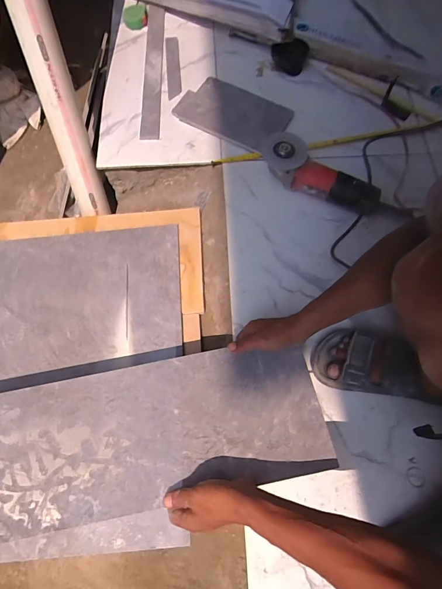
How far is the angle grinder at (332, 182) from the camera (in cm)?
71.6
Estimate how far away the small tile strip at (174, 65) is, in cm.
91.2
